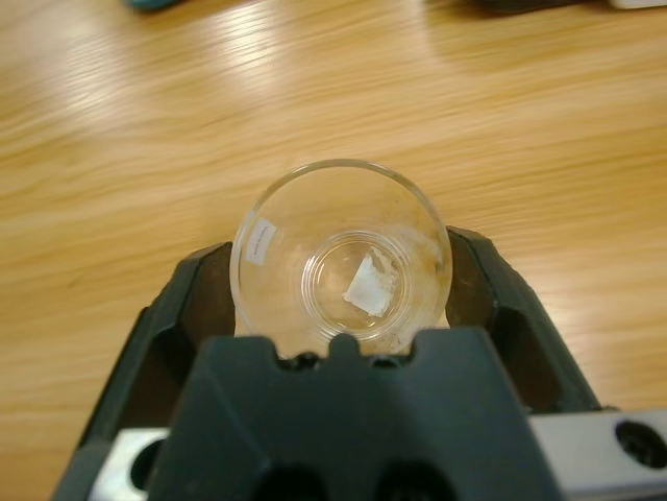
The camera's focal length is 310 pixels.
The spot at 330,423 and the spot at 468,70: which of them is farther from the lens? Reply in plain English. The spot at 468,70 is further away.
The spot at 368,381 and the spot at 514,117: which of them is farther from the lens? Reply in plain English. The spot at 514,117 is further away.
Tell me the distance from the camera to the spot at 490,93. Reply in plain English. About 182 mm from the camera.
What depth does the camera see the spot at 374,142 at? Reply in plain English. Around 190 mm.
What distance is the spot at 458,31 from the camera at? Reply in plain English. 190 mm, roughly.
